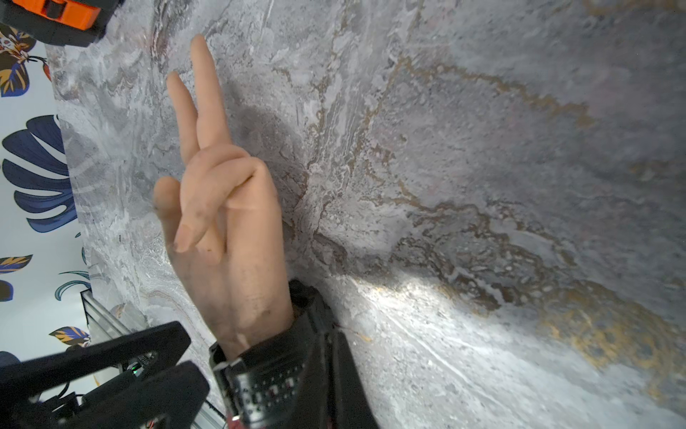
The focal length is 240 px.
Point x=312, y=232 vs point x=572, y=30: how much deeper into the scene is the first in meters? Format: JSON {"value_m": 0.070}
is point x=475, y=310 behind point x=339, y=370 depth-wise
Format: JSON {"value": true}
nearer the camera? point x=480, y=77 or point x=80, y=17
Format: JSON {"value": "point x=480, y=77"}
Using depth, how far is point x=80, y=17 from point x=572, y=30 in meters? Format: JSON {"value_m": 0.387}
Tell me the distance between point x=312, y=232 and point x=318, y=30. (Unit: meters) Format: JSON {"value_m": 0.108}
How far off is point x=318, y=30 from whoever took this picture in meters? Format: JSON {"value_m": 0.133}
How much is the distance from point x=480, y=77 to point x=475, y=310 in meters? Format: JSON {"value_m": 0.095}
